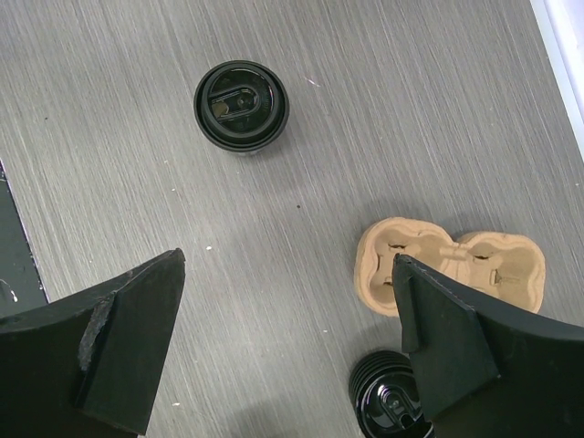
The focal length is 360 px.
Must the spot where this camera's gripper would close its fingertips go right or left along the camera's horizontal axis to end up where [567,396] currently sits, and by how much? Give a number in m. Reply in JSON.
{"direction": "right", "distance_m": 0.047}

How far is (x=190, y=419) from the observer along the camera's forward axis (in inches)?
16.45

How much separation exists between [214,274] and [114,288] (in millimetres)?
333

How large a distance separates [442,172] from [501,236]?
0.362 ft

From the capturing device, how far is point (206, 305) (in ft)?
1.391

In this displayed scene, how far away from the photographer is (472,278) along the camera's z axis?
43.6 centimetres

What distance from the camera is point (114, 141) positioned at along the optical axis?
41.8cm

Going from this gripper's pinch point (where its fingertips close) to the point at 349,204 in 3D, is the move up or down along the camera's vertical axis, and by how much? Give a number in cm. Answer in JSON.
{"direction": "up", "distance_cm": 3.5}

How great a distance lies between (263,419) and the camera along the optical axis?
42.7 cm

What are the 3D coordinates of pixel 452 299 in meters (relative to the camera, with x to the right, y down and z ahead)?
(0.042, 0.021, 0.093)

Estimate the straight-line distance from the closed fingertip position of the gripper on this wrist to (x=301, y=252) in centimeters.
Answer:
29.1

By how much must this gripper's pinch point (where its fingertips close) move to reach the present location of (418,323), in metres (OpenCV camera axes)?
(0.044, 0.017, -0.032)

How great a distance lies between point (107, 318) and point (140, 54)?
426 millimetres

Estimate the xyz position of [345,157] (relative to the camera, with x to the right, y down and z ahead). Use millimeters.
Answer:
(65, -77, 449)

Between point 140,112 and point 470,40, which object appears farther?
point 470,40

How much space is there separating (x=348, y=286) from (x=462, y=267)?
0.435 ft

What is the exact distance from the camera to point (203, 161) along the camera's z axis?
0.429 meters

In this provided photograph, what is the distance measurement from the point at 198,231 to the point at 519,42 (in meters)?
0.496

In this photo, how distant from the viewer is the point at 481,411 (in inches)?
3.15

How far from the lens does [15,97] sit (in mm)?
407

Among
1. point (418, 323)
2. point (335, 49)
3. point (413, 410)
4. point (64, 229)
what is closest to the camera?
point (418, 323)

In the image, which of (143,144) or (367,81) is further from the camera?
(367,81)

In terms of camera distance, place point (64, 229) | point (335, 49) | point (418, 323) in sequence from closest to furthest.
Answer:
point (418, 323) < point (64, 229) < point (335, 49)

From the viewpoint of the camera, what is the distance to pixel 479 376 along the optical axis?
3.13 inches

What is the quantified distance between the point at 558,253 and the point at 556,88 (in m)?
0.225

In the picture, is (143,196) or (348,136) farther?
(348,136)

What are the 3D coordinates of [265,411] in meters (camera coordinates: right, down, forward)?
(-0.034, 0.232, 0.428)
